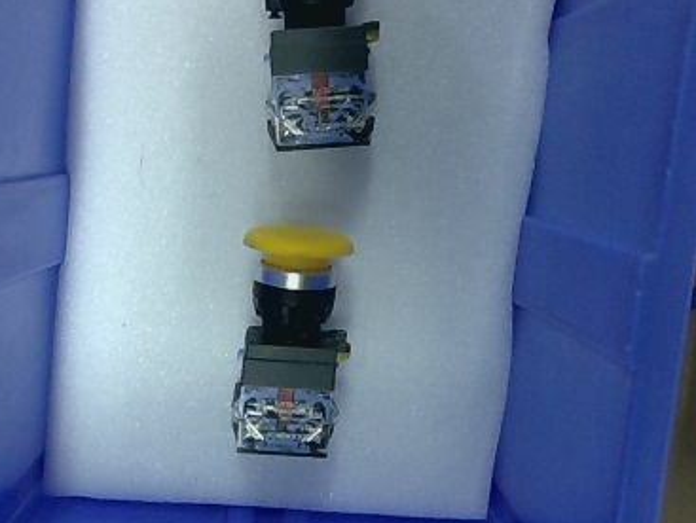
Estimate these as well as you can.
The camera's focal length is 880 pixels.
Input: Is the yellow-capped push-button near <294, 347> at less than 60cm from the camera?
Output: Yes
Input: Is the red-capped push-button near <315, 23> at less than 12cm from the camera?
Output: No
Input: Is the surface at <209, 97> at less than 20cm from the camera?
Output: No
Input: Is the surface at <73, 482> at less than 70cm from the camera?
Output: Yes
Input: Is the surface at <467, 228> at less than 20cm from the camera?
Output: No
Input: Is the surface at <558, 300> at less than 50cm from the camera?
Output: Yes
